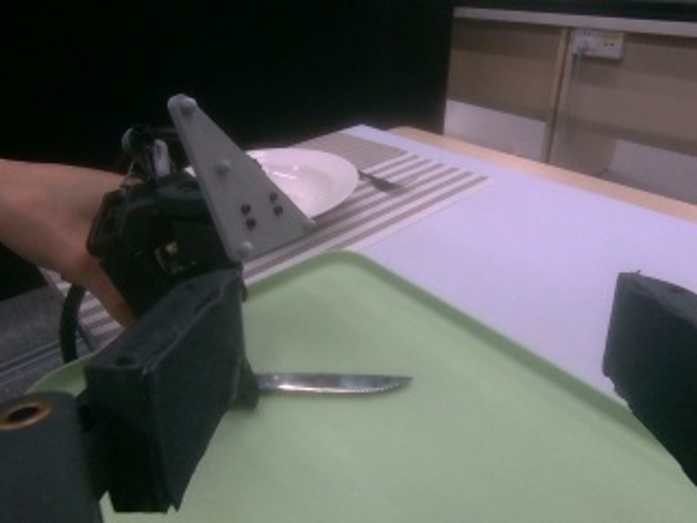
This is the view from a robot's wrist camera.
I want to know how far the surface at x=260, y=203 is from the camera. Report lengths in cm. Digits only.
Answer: 22.6
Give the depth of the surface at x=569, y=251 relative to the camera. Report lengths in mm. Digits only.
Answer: 427
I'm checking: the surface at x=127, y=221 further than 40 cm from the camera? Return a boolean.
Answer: false
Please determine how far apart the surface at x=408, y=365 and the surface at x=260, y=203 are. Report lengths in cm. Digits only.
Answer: 15.8
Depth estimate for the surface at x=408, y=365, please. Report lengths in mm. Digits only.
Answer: 319
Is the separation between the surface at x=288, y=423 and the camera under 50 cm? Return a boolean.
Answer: true
